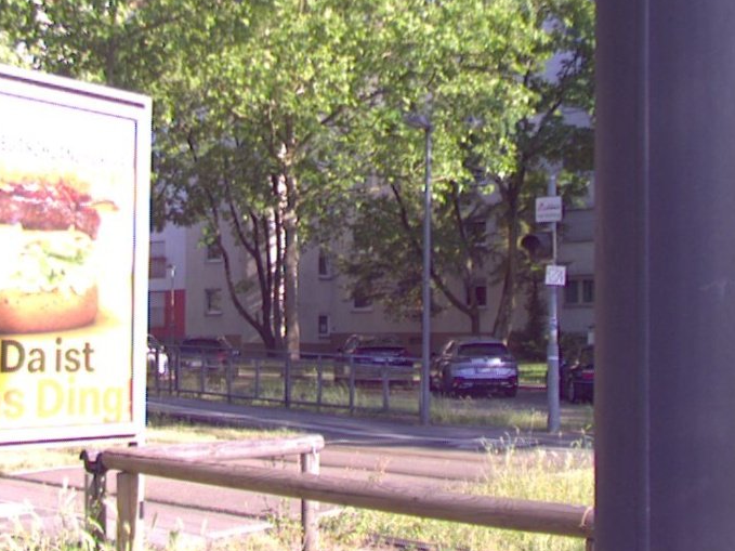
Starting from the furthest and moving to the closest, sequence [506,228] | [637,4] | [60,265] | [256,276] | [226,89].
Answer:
[256,276] → [506,228] → [226,89] → [60,265] → [637,4]

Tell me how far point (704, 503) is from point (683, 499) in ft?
0.96

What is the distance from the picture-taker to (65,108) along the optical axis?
230 inches

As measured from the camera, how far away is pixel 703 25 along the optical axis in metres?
2.00

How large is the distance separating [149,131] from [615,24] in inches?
176

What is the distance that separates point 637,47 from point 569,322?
45.8m

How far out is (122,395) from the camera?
6.04m

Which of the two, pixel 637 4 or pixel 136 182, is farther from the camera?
pixel 136 182

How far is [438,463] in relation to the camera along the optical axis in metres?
12.0

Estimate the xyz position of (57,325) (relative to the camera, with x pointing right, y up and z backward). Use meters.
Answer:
(-1.66, -0.26, -5.65)

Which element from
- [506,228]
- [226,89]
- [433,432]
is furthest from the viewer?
[506,228]

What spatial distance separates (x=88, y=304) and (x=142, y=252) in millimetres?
466

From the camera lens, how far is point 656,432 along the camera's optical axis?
1467cm

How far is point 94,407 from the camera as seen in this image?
5893 millimetres

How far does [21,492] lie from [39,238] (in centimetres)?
434

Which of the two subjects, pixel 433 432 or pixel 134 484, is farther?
pixel 433 432

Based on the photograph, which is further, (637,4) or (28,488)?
(28,488)

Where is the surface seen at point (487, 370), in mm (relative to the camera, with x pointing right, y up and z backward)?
(2816, -2244, -26074)

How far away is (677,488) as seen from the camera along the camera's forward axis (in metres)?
9.58

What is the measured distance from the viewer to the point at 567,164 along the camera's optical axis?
132 feet

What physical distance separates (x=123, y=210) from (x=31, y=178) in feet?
2.03

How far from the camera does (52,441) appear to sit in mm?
5684

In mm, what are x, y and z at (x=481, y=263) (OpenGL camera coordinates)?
(4891, 452, -47809)
